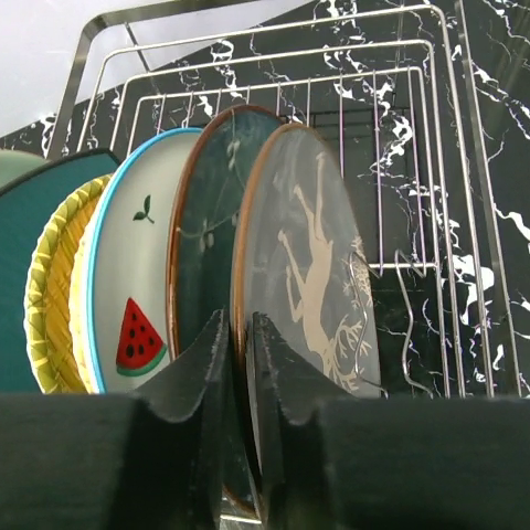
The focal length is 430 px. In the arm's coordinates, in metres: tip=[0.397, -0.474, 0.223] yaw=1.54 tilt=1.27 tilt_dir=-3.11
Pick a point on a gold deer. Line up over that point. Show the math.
Gold deer: at (311, 286)
Spot straight below the gripper: (245, 324)
Offset right in the picture ≈ 0.021 m
Offset up in the picture ≈ 0.038 m
Picture right, in the arm's axes = (cos(yaw), sin(yaw)) = (cos(1.54), sin(1.54)) = (0.031, 1.000)
Picture up, in the arm's axes = (-sin(yaw), cos(yaw)) = (-1.000, 0.031)
Move = offset right × picture right + offset up × picture up = 0.021 × (0.031, 1.000) + 0.038 × (-1.000, 0.031) = (-0.037, 0.022) m
Target = tip + move = (0.397, -0.474) + (-0.037, 0.022) = (0.360, -0.452) m
Distance to move = √((-0.037)² + 0.022²) = 0.043 m
Lined up before moving (within 0.02 m)? 0.043 ≥ 0.02, so no
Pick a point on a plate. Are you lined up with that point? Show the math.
Plate: at (125, 311)
Spot straight below the gripper: (245, 324)
Offset right in the picture ≈ -0.056 m
Offset up in the picture ≈ 0.013 m
Picture right, in the arm's axes = (cos(yaw), sin(yaw)) = (cos(1.54), sin(1.54)) = (0.031, 1.000)
Picture up, in the arm's axes = (-sin(yaw), cos(yaw)) = (-1.000, 0.031)
Move = offset right × picture right + offset up × picture up = -0.056 × (0.031, 1.000) + 0.013 × (-1.000, 0.031) = (-0.015, -0.056) m
Target = tip + move = (0.397, -0.474) + (-0.015, -0.056) = (0.382, -0.530) m
Distance to move = √((-0.015)² + (-0.056)²) = 0.058 m
Lined up (within 0.02 m)? 0.058 ≥ 0.02, so no
